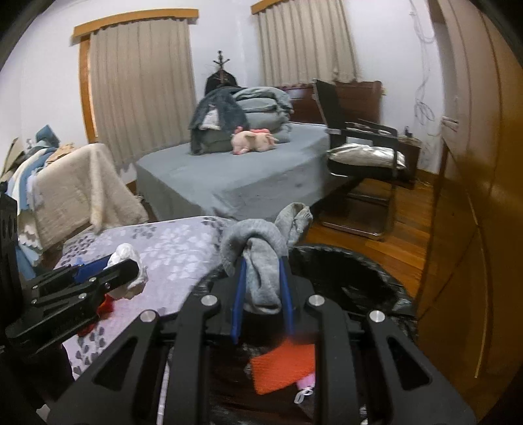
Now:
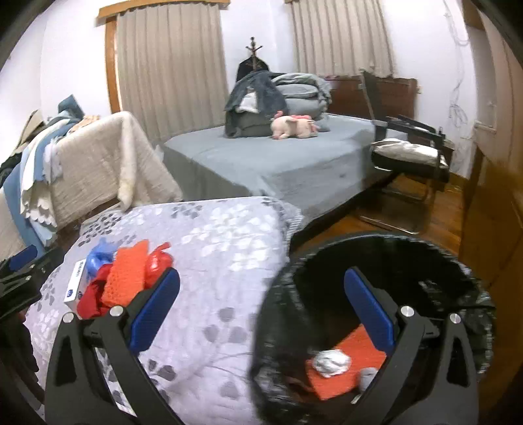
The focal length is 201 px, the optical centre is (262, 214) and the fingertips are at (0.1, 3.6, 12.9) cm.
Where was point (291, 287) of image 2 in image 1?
[205, 292]
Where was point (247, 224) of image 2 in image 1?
[187, 242]
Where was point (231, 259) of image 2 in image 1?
[170, 271]
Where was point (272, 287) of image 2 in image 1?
[191, 292]
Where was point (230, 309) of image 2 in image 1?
[163, 308]
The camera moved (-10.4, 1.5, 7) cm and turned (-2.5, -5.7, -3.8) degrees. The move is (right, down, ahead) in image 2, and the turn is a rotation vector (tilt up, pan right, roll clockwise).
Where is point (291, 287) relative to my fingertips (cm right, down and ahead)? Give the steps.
In image 1: (205, 292)
Lens distortion: too large to triangulate
Estimated depth ≈ 24.0 cm
Right of the camera ≈ 3.6 cm
Down from the camera ≈ 9.2 cm
Offset = (right, down, depth) - fingertips = (3.6, 9.2, 24.0) - (0.1, 3.6, 12.9) = (3.5, 5.6, 11.1) cm
Would closing now pinch that exact spot? no
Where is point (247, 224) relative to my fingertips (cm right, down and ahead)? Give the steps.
In image 1: (187, 242)
Lens distortion: too large to triangulate
Estimated depth ≈ 38.8 cm
Right of the camera = (x - centre x) * depth / focal length = (247 - 262) * 38.8 / 201 = -2.9 cm
Down from the camera = (y - centre y) * depth / focal length = (224 - 214) * 38.8 / 201 = 1.9 cm
Offset = (right, down, depth) - fingertips = (-2.9, 1.9, 38.8) - (0.1, 3.6, 12.9) = (-3.0, -1.7, 25.9) cm
Would closing now pinch that exact spot? no
